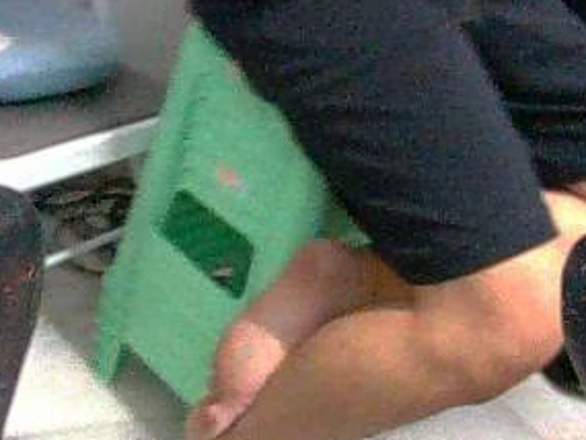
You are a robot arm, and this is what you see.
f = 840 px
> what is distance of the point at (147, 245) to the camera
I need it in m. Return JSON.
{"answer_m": 1.031}
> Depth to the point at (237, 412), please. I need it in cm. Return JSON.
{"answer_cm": 84.5}
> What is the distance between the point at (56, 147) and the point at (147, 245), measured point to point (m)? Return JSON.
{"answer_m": 0.183}
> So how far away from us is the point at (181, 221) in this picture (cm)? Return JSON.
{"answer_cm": 99.6}
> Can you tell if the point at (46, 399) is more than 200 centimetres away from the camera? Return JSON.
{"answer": false}
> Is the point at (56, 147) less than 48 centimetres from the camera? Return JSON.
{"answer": false}
